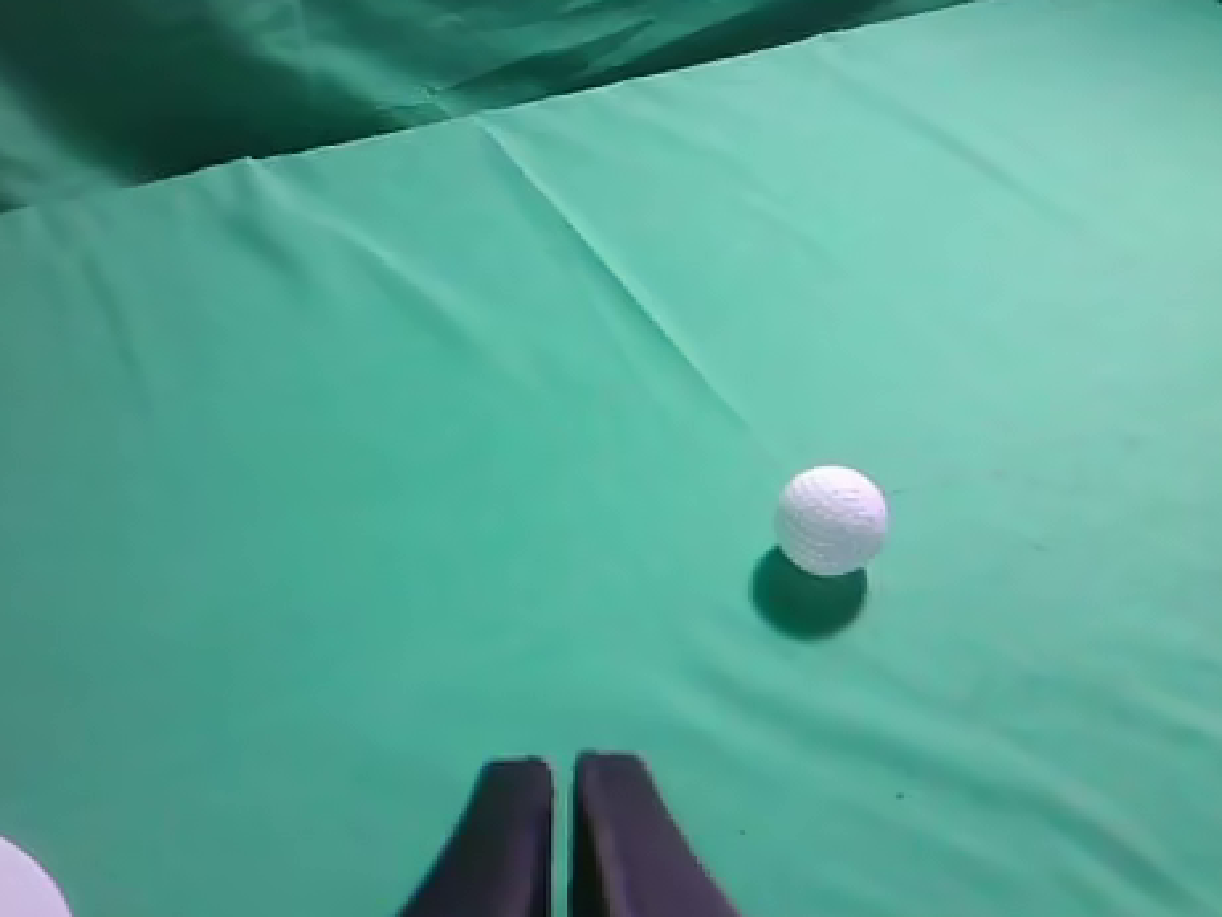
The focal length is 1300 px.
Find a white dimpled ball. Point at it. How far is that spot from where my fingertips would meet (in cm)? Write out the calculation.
Where the fingertips would meet: at (571, 858), depth ≈ 12.0 cm
White dimpled ball: at (831, 518), depth ≈ 45.4 cm
Forward = object depth - fingertip depth = 45.4 - 12.0 = 33.4 cm
Right of the fingertips ≈ 9.7 cm
Down from the fingertips ≈ -3.1 cm
Total distance = √(forward² + right² + down²) = √(33.4² + 9.7² + (-3.1)²) = 34.9 cm
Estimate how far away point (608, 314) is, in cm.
60.2
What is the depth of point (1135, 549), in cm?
49.3
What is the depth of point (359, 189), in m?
0.677
